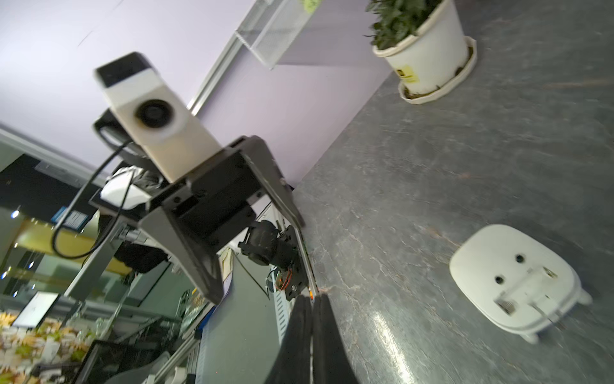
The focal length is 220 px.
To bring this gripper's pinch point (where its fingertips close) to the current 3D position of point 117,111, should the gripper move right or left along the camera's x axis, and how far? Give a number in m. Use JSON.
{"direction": "left", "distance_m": 0.108}

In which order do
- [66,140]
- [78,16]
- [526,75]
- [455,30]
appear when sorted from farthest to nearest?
[66,140] > [78,16] > [455,30] > [526,75]

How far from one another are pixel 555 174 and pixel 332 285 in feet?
1.21

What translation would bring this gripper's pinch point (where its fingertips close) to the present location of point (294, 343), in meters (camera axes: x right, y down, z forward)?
(-0.005, -0.005, -0.029)

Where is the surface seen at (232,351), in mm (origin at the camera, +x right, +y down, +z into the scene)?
(-206, 413, 578)

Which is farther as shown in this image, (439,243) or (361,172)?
(361,172)

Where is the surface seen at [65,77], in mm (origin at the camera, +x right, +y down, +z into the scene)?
(-612, -254, 539)

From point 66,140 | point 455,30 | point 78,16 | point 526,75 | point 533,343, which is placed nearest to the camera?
point 533,343

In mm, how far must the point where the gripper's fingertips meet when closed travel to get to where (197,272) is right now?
89

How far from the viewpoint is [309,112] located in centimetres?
70.5

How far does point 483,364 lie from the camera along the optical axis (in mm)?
238

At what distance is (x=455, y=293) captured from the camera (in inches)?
11.21

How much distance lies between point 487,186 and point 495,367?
0.692ft

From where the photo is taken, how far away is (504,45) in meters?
0.41

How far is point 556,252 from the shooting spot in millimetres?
237

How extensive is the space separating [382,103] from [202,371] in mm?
900

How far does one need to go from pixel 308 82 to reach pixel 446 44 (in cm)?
36.7

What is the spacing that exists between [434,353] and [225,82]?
28.00 inches

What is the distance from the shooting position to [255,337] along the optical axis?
21.17 inches

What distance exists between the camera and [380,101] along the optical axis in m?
0.62

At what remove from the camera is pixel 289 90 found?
0.67m

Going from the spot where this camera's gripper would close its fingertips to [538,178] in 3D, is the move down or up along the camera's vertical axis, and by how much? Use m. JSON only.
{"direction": "up", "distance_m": 0.060}

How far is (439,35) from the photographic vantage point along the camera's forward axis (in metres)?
0.40

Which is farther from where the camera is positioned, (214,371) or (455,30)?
(214,371)

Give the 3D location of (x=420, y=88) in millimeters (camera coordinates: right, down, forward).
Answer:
(254, -207, 489)

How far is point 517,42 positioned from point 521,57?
0.145 feet

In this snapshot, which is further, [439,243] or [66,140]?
[66,140]
